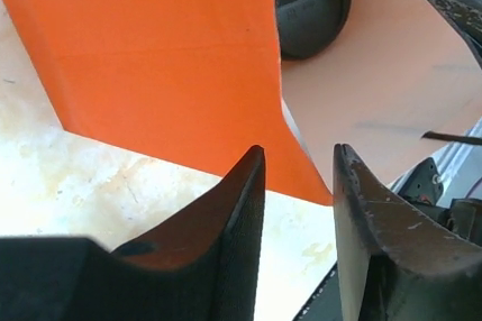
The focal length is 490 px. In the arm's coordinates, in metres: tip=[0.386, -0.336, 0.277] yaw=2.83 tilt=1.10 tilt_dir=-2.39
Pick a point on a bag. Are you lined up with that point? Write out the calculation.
Bag: pixel (141, 2)
Going straight down, the gripper lands at: (42, 125)
Gap right in the picture ≈ -0.015 m, after correcting for the viewing angle (in raw pixels, the point is right of the landing spot)
Gap up in the picture ≈ 0.057 m
Picture right, in the arm's axes = (cos(yaw), sin(yaw)) = (cos(2.83), sin(2.83)) = (-0.952, 0.307)
Picture up, in the arm's axes = (-sin(yaw), cos(yaw)) = (-0.307, -0.952)
Move = gap right × picture right + gap up × picture up = -0.015 × (-0.952, 0.307) + 0.057 × (-0.307, -0.952) = (-0.003, -0.059) m
Target = tip + move = (0.386, -0.336) + (-0.003, -0.059) = (0.383, -0.395) m
Length of the move = √((-0.003)² + (-0.059)²) = 0.059 m
Lined up (within 0.02 m)? 0.059 ≥ 0.02, so no
